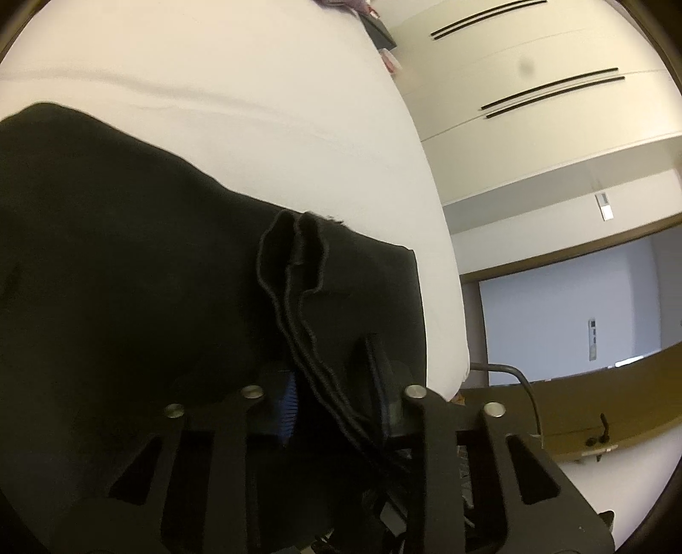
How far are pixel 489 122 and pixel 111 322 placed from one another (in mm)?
1912

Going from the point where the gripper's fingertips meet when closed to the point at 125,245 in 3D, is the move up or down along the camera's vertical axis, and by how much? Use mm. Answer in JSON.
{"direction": "up", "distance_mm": 51}

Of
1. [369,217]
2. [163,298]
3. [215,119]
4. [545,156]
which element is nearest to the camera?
[163,298]

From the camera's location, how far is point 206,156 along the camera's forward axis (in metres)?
0.178

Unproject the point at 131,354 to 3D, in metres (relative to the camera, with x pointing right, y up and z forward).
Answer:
(-0.095, -0.035, 0.093)

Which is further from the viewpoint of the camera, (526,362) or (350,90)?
(526,362)

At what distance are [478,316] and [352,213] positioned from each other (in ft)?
6.618

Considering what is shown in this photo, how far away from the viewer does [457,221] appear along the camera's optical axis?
5.678ft

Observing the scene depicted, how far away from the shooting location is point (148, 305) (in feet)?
0.338

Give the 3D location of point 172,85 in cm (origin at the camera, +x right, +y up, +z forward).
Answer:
(-14.7, 17.6, 15.6)

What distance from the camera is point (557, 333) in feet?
4.761

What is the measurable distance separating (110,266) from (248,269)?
3.05 inches

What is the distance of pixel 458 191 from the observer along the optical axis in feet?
4.817

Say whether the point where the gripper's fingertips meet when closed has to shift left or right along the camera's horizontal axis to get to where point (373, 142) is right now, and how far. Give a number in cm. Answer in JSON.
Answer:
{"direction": "right", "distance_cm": 6.6}

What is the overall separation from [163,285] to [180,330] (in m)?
0.024

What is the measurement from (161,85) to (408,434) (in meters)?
0.290

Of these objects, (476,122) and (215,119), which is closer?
(215,119)

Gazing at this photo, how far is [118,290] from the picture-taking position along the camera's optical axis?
9.3 cm

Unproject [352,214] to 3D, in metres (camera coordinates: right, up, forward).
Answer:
(0.021, 0.076, 0.305)

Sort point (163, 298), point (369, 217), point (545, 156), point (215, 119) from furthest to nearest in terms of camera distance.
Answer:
point (545, 156)
point (369, 217)
point (215, 119)
point (163, 298)

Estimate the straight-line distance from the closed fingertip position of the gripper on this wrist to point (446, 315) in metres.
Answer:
0.407

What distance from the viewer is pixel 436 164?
1.535 metres

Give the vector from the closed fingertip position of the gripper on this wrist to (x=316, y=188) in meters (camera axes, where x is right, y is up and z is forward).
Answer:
(-0.018, 0.130, 0.137)

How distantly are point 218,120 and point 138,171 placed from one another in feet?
0.376

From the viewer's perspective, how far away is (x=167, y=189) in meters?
0.123

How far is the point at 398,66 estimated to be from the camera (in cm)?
145.8

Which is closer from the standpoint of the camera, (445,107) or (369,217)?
(369,217)
